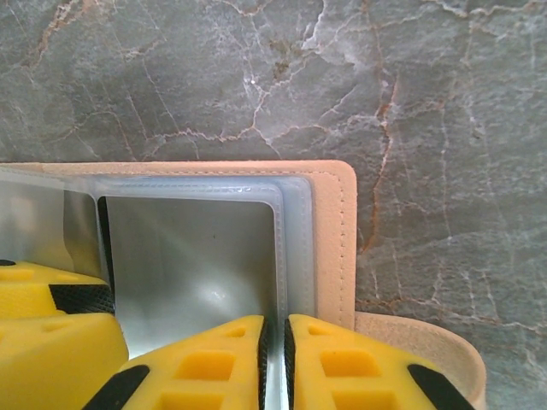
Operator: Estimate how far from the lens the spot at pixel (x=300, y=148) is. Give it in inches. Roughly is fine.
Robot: ~3in
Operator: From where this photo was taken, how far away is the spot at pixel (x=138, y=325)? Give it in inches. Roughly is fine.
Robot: ~4in
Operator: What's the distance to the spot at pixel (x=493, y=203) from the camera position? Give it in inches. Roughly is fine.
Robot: ~3in
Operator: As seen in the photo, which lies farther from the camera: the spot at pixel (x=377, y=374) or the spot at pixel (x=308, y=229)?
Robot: the spot at pixel (x=308, y=229)
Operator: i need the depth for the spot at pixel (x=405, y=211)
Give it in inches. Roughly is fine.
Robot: ~3in
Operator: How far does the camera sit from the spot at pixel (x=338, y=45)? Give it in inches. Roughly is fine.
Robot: ~3in
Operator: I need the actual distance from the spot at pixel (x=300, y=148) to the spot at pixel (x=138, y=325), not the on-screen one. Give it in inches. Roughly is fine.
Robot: ~3in
